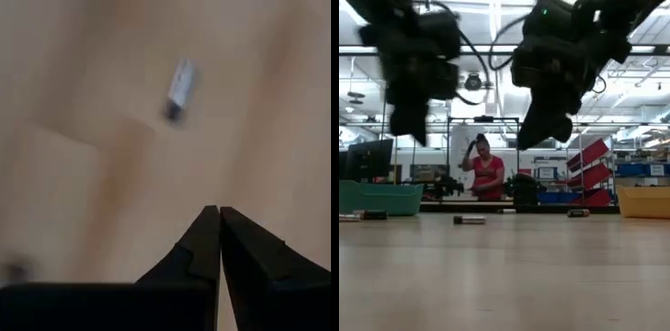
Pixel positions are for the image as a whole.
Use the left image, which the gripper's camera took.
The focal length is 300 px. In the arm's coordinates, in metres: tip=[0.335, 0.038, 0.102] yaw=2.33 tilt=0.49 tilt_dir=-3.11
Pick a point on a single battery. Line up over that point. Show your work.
Single battery: pixel (182, 88)
Going straight down, the gripper lands at: (156, 197)
Gap right in the image ≈ 0.017 m
Gap up in the image ≈ 0.076 m
Image right, in the arm's axes = (cos(yaw), sin(yaw)) = (cos(2.33), sin(2.33)) = (-0.688, 0.725)
Image up, in the arm's axes = (-sin(yaw), cos(yaw)) = (-0.725, -0.688)
Move = gap right × image right + gap up × image up = 0.017 × (-0.688, 0.725) + 0.076 × (-0.725, -0.688) = (-0.067, -0.040) m
New position = tip + move = (0.335, 0.038) + (-0.067, -0.040) = (0.268, -0.002) m
Distance to move = √((-0.067)² + (-0.040)²) = 0.078 m
Lined up before moving (within 0.02 m)? 0.078 ≥ 0.02, so no
